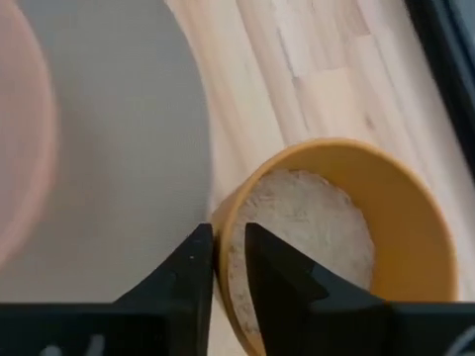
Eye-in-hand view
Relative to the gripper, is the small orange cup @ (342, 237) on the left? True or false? False.
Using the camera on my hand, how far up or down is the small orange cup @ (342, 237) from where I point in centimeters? Down by 1.1 cm.
